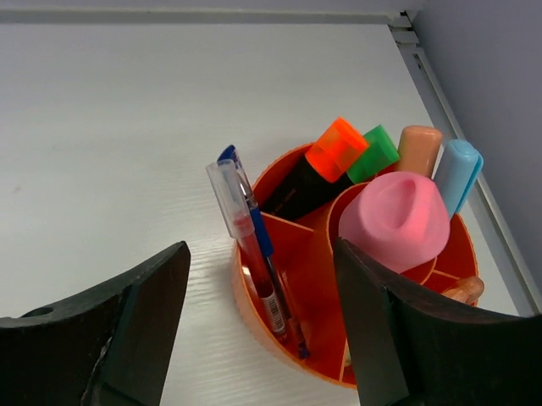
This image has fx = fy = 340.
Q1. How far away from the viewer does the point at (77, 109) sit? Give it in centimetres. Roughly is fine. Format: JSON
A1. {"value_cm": 30}

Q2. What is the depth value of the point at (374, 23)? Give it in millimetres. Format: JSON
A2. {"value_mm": 439}

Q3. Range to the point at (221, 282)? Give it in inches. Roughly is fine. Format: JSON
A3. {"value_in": 10}

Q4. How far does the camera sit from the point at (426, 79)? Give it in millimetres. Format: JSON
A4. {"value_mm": 420}

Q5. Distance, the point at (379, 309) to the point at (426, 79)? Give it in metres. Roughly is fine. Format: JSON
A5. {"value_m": 0.42}

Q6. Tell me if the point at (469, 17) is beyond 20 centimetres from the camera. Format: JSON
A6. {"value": true}

